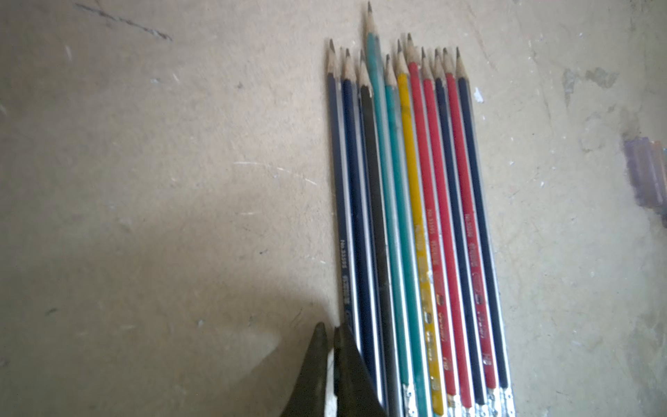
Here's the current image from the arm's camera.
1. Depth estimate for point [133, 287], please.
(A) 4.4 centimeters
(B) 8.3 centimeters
(B)
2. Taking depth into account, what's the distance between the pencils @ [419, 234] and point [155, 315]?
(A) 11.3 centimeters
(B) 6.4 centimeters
(A)
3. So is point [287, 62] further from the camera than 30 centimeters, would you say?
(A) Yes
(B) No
(B)
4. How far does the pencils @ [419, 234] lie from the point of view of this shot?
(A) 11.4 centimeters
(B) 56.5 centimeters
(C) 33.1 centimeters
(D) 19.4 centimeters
(A)
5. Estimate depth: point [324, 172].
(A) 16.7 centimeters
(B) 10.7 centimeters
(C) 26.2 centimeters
(B)
